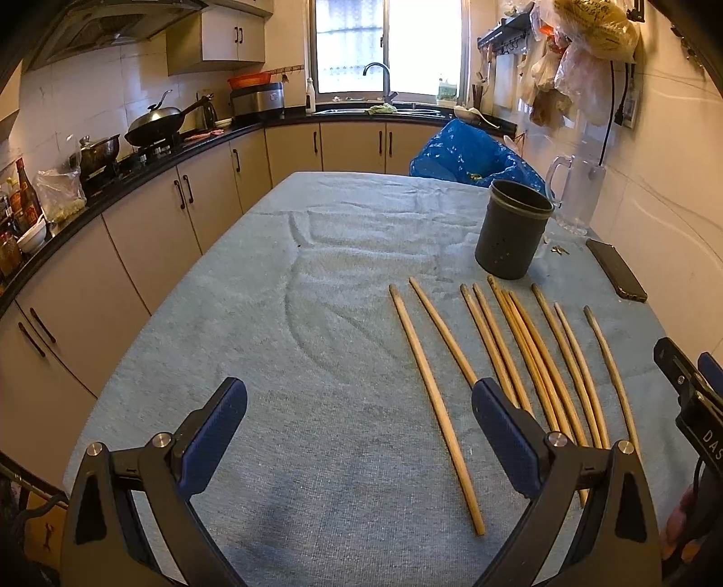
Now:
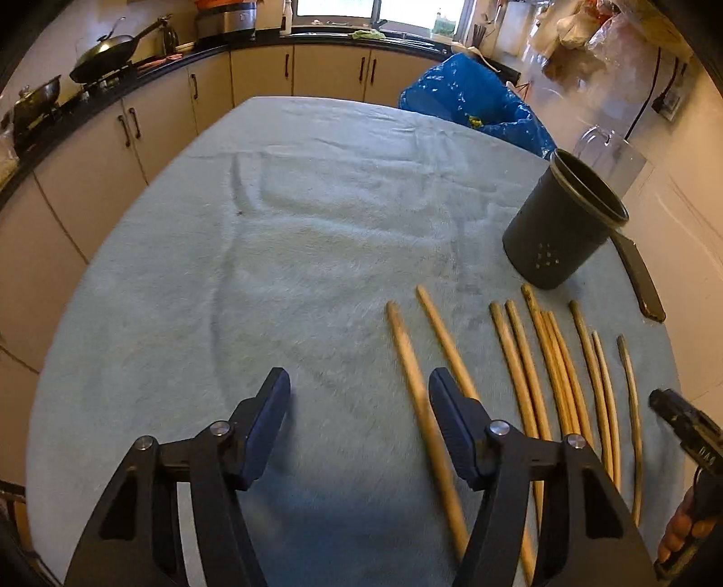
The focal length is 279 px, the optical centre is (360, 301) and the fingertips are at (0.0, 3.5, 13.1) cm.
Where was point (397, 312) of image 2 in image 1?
[396, 290]
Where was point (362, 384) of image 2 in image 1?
[374, 324]
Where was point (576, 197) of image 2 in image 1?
[506, 208]
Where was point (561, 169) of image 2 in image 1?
[495, 193]
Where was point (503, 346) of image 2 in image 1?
[469, 308]
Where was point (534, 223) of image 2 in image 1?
[487, 234]
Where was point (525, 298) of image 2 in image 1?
[489, 283]
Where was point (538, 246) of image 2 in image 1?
[493, 248]
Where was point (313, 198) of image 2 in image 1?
[344, 237]
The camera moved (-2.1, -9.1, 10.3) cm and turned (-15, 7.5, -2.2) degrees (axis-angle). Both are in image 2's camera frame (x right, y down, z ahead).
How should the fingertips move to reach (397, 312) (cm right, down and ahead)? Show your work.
Same point in image 1: (396, 290)
Lens distortion: small
Corrected for the turn = (396, 290) rotated by (15, -7.5, 2.2) degrees = (362, 215)
Parallax in y = 215 - 312 = -97 px
Pixels from centre = 215 - 301 = -86 px
Depth = (focal length × move down - pixels from centre × move ahead) / parallax = (279 × (-9.1) - (-86) × 10.3) / (-97) = (-2538.9 - (-885.8)) / (-97) = -1653.1 / (-97) = 17.0 cm
Right of the camera = (x - centre x) × depth / focal length = (397 - 360) × 17.0 / 279 = 2.3 cm
Down from the camera = (y - centre y) × depth / focal length = (312 - 301) × 17.0 / 279 = 0.7 cm
From the fingertips = (right, down, depth) - fingertips = (2.3, 0.7, 17.0) - (0.0, 3.5, 13.1) = (2.3, -2.8, 3.9) cm
Between the fingers? no
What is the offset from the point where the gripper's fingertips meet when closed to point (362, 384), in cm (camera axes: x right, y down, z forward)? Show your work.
Same point in image 1: (374, 324)
Lens distortion: small
Corrected for the turn = (374, 324) rotated by (15, -7.5, 2.2) degrees = (338, 250)
Parallax in y = 250 - 384 = -134 px
Pixels from centre = 250 - 301 = -51 px
Depth = (focal length × move down - pixels from centre × move ahead) / parallax = (279 × (-9.1) - (-51) × 10.3) / (-134) = (-2538.9 - (-525.3)) / (-134) = -2013.6 / (-134) = 15.0 cm
Right of the camera ≈ 0.1 cm
Down from the camera ≈ 4.7 cm
From the fingertips = (right, down, depth) - fingertips = (0.1, 4.7, 15.0) - (0.0, 3.5, 13.1) = (0.1, 1.2, 1.9) cm
Between the fingers? no
